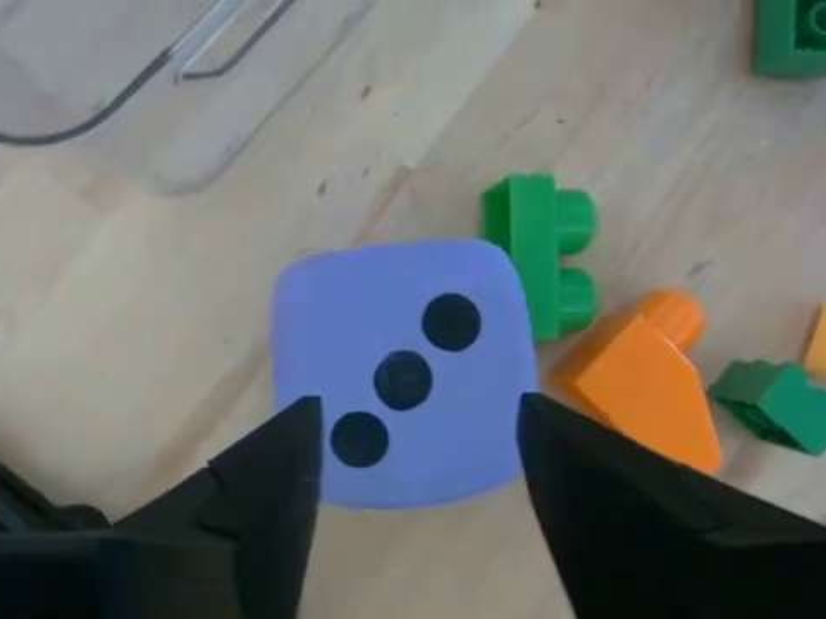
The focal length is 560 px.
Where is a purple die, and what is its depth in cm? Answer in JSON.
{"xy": [401, 317], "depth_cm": 16.0}
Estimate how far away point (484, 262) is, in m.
0.162
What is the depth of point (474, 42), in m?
0.236
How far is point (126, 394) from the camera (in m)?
0.242
